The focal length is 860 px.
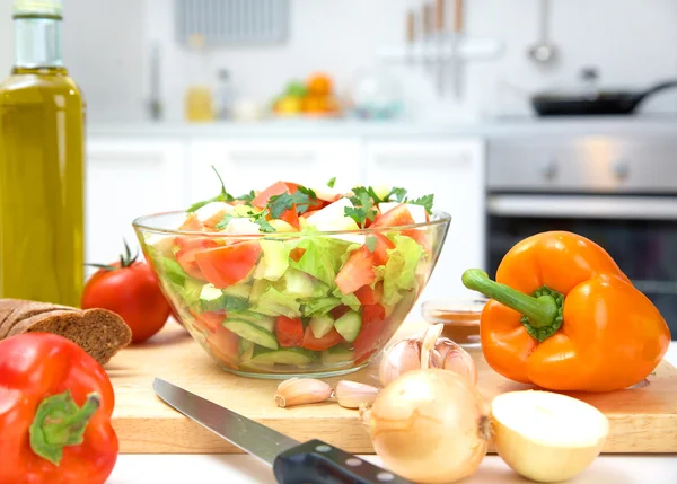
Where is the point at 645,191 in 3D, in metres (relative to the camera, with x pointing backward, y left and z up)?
(-2.89, -1.03, 0.17)

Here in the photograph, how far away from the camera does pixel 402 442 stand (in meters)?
0.63

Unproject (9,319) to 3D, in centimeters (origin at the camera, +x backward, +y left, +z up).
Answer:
(-90, 34, -8)

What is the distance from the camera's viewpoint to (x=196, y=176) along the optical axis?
3268 millimetres

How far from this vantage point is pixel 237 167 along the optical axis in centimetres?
324

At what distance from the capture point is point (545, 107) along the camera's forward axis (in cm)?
317

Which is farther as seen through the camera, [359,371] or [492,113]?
[492,113]

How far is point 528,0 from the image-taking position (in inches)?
147

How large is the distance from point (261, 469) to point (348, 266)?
226 millimetres

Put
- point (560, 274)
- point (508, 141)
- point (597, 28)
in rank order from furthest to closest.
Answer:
point (597, 28)
point (508, 141)
point (560, 274)

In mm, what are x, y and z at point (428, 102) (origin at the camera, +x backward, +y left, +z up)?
(-3953, -410, 640)

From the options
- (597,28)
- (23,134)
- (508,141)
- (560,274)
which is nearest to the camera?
(560,274)

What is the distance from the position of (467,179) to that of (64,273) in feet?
6.85

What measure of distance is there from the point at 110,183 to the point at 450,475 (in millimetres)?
2922

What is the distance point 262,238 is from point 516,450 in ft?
1.04

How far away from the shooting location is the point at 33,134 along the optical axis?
1082 millimetres

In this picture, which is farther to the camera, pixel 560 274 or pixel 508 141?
pixel 508 141

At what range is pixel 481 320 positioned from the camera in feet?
3.02

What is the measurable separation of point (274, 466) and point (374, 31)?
3541 mm

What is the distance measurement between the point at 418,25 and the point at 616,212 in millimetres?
1464

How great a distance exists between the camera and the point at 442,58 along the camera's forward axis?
3891 mm

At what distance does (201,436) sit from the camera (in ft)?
2.54
